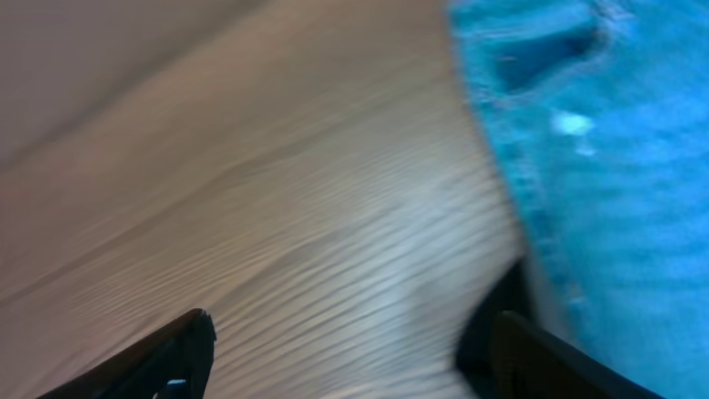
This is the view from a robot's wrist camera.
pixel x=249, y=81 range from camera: 35.5cm
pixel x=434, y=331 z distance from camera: 26.8cm
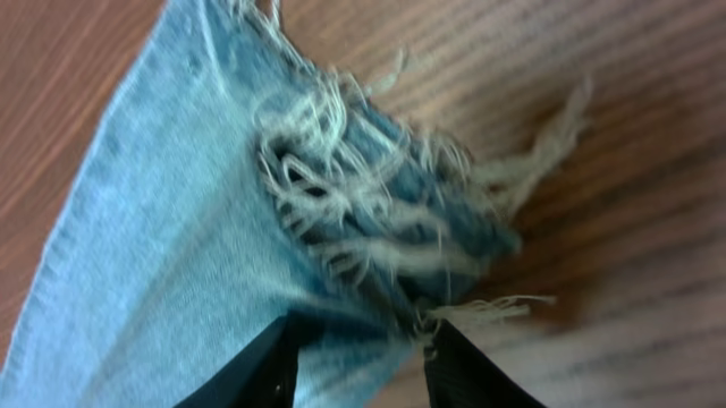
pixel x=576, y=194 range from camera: 8.6cm
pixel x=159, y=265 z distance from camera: 14.6cm
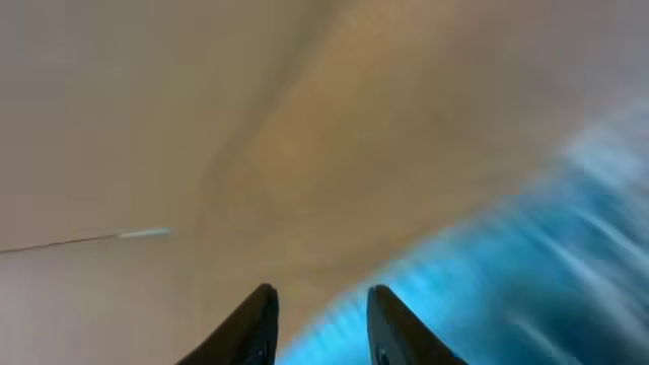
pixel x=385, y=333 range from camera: 7.4cm
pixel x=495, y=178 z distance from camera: 12.6cm
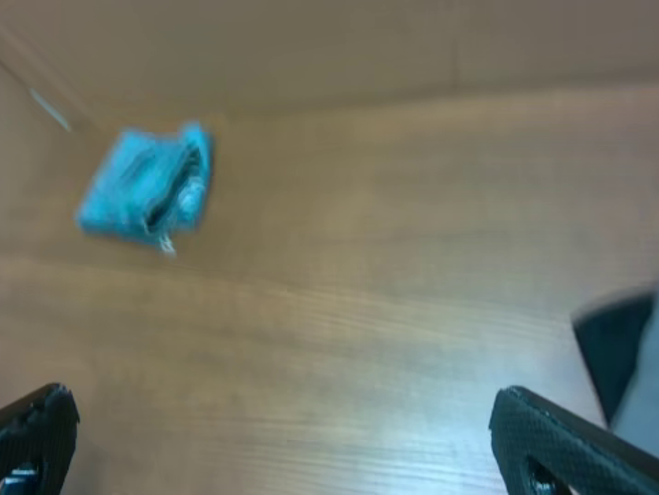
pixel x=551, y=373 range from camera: 49.0cm
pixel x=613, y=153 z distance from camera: 61.3cm
